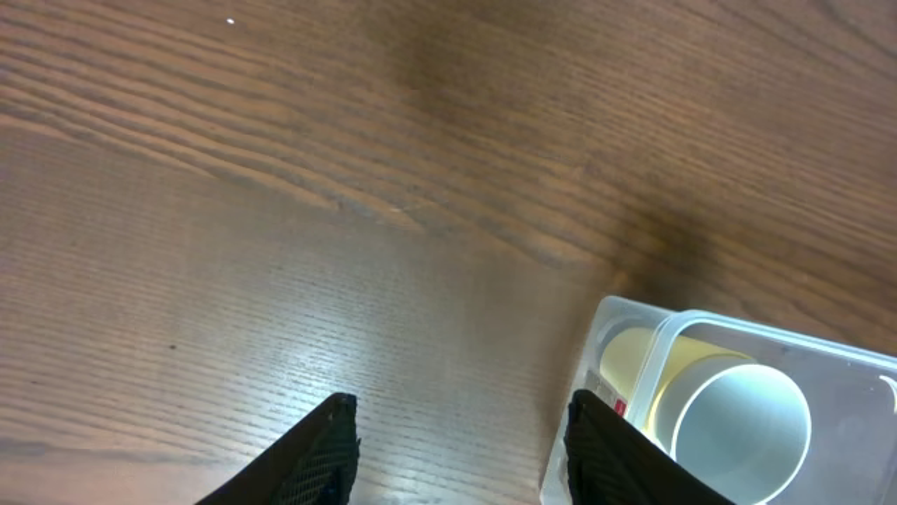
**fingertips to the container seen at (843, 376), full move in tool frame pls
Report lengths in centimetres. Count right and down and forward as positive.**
31.0, 17.3, 20.8

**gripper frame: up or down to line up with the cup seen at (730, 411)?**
down

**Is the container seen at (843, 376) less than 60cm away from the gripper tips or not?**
Yes.

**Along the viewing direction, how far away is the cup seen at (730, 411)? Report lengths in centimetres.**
25.6

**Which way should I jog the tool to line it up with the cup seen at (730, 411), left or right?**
right

